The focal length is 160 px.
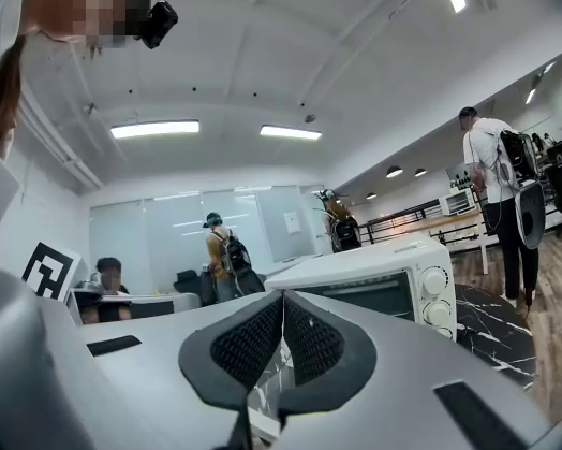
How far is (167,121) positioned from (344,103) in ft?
11.06

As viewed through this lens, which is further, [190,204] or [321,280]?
[190,204]

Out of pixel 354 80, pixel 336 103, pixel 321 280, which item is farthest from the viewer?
pixel 336 103

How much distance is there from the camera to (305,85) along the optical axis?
96.05 inches

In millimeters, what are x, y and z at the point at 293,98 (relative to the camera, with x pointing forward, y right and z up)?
(2703, 244, 2531)

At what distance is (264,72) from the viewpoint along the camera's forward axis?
2.04 m

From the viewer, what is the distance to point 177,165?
2.87 metres

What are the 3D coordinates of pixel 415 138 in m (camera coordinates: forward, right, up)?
(2.141, 2.403, 1.513)

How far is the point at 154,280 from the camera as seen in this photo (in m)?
2.23

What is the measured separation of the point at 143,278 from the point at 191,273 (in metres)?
0.88

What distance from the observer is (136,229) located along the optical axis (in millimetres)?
2302

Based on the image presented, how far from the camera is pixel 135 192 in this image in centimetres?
240.8

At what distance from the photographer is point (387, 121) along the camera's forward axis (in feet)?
8.05

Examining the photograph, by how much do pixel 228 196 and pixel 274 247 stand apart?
1.40 metres

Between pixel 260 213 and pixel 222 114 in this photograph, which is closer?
pixel 222 114

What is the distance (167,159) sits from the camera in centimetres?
281.9

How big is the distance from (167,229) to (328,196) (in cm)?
271.7

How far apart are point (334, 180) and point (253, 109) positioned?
2.67 m

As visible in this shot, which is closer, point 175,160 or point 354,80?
point 354,80

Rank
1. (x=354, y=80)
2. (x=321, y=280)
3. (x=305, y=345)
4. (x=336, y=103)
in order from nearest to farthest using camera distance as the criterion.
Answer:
(x=305, y=345) < (x=321, y=280) < (x=354, y=80) < (x=336, y=103)

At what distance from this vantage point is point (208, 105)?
2.25 m

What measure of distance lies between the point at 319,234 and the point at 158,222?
3415 millimetres

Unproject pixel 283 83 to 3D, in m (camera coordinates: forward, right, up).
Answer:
(2.331, 0.042, 2.560)
